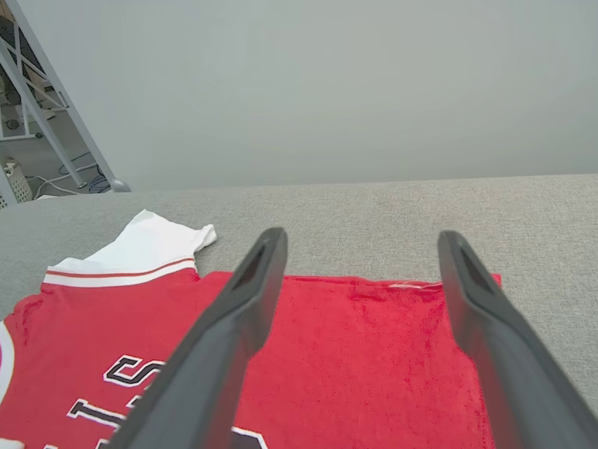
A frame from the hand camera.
Which has the larger distance to the camera, point [507, 50] or point [521, 255]?
Answer:
Point [507, 50]
What distance is point [571, 160] from the camera at?
Answer:
574 mm
Depth of point [62, 159] from the viewer?
Answer:
1550 mm
Point [51, 21] or point [472, 389], farther from camera?
Answer:
Point [51, 21]
From the viewpoint of this shot, is point [311, 177] under 1200 mm away? (Y/N)
Answer:
Y
Between point [571, 160] and point [62, 159], what's the distance?
Answer:
1676 mm
